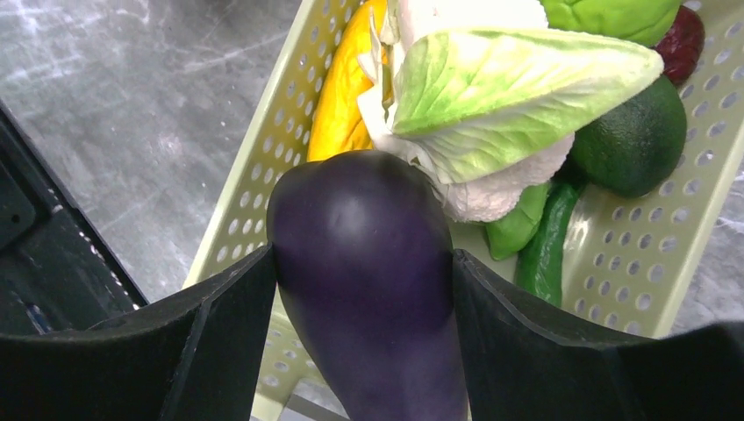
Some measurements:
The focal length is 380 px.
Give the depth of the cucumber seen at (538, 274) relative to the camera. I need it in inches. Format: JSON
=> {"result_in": 8.6}
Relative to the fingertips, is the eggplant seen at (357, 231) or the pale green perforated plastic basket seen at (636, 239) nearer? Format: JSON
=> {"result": "eggplant"}
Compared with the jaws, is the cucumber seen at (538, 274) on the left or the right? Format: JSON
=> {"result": "right"}
